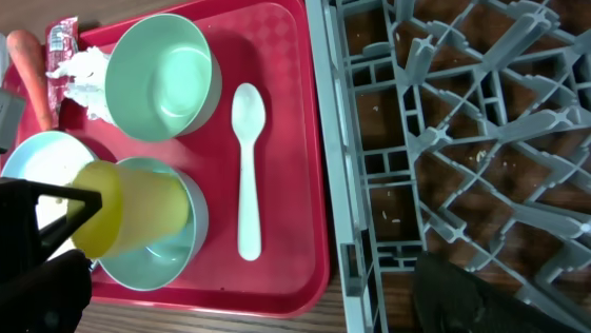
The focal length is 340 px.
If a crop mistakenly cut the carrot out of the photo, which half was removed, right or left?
Left

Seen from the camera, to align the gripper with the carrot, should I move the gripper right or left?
Left

